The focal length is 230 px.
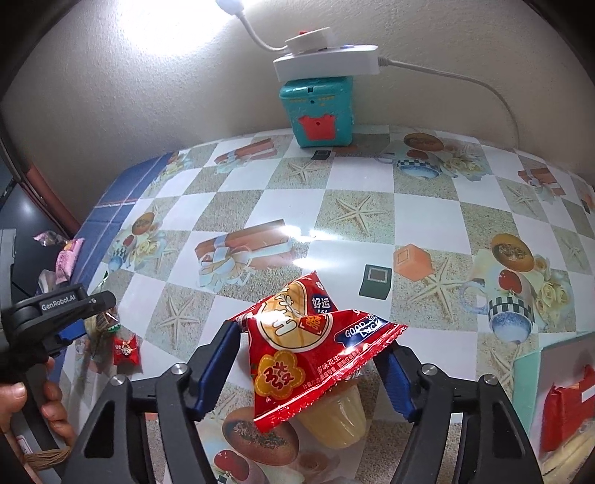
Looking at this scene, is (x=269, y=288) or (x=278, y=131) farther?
(x=278, y=131)

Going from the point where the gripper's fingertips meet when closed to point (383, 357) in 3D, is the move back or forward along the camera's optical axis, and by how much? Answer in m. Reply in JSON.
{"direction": "back", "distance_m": 0.040}

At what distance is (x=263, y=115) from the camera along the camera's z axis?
0.30m

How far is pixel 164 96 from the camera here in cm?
27.6

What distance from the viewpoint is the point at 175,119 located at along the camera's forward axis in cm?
32.2

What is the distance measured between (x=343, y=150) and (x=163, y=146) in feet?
1.28

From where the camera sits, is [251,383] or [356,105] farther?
[356,105]

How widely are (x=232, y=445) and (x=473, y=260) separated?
22.1 cm

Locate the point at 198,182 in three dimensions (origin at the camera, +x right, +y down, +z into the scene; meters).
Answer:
(-0.143, -0.112, 0.282)

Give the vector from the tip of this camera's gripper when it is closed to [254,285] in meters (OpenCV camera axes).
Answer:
(-0.037, -0.019, 0.045)

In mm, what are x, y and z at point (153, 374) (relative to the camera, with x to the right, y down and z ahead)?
(-126, 95, 147)

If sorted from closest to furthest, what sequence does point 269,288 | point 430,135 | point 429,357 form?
1. point 429,357
2. point 269,288
3. point 430,135

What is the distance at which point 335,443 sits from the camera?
0.297ft

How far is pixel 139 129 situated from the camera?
0.34 metres

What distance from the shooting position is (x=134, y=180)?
14.80 inches

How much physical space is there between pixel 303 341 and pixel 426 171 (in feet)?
0.71

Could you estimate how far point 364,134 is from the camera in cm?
26.3

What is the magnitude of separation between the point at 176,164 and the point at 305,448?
17.06 inches

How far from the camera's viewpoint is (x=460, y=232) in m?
0.16

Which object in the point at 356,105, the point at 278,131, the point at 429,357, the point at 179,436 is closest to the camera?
the point at 179,436

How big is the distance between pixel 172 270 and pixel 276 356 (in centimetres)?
16.7

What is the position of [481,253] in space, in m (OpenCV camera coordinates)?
(0.146, -0.007, 0.144)

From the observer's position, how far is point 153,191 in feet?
1.01

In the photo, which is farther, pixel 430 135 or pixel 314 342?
pixel 430 135

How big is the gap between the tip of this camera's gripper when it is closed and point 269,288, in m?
0.05

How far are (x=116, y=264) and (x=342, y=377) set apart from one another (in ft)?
1.02

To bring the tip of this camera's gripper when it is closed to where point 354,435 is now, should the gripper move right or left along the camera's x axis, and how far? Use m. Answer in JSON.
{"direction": "right", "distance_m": 0.026}
